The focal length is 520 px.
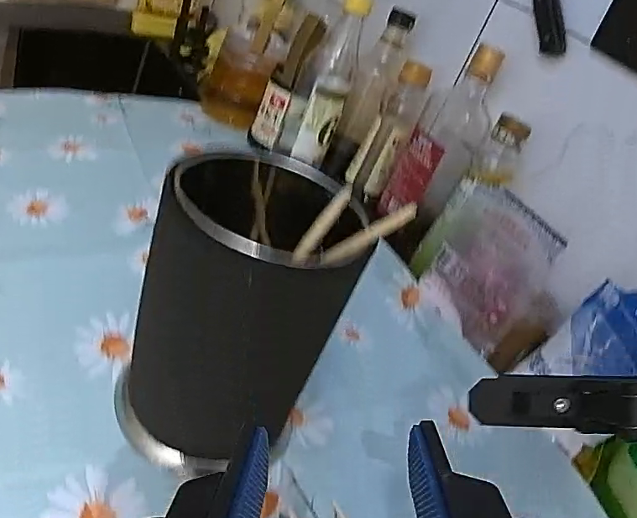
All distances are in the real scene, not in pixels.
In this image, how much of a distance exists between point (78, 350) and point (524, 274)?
0.348 metres

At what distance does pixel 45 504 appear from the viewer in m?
0.231

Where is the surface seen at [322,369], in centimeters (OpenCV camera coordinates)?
(0.3, 8.6, 39.8)

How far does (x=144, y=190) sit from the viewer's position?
0.518 meters

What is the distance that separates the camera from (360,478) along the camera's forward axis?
12.73 inches

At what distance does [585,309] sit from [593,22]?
0.280 m

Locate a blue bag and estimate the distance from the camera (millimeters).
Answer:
(625, 327), 361 millimeters

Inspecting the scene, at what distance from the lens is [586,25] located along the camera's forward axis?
424 mm

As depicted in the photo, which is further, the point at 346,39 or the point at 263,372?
the point at 346,39

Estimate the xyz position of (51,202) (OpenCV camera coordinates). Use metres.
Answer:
(-0.253, -0.058, 0.445)

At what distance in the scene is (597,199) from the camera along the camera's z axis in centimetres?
43.2

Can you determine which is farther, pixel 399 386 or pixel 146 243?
pixel 146 243

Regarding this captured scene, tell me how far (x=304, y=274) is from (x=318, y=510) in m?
0.167

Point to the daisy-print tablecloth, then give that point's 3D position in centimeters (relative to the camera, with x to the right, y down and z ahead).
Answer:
[21,285], at (-22.8, 1.5, 35.2)

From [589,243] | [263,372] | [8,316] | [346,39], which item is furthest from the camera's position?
[346,39]

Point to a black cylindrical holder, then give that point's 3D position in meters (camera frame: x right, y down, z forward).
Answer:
[239, 318], at (-0.034, 0.025, 0.222)

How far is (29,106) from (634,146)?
695 mm

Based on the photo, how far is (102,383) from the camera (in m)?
0.313

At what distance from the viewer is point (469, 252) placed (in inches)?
17.78

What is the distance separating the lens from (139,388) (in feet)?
0.911
